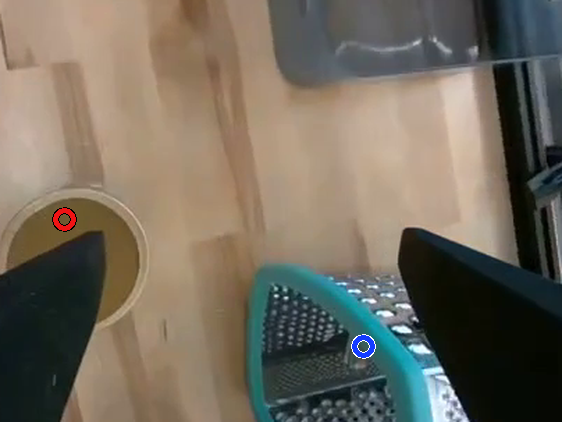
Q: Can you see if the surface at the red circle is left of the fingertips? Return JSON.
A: {"value": true}
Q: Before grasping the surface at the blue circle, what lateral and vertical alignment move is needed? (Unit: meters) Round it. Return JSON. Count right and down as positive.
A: {"right_m": 0.05, "down_m": 0.08}
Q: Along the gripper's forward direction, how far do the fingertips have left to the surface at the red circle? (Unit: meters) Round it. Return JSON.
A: {"value_m": 0.07}
